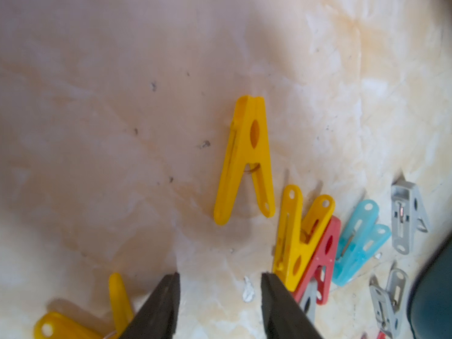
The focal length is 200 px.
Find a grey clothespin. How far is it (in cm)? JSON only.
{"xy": [409, 212], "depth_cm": 14.8}
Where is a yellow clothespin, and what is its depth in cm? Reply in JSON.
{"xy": [247, 150], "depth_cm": 9.1}
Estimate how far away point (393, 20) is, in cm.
12.6
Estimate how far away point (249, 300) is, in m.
0.120
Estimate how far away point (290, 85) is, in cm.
10.7
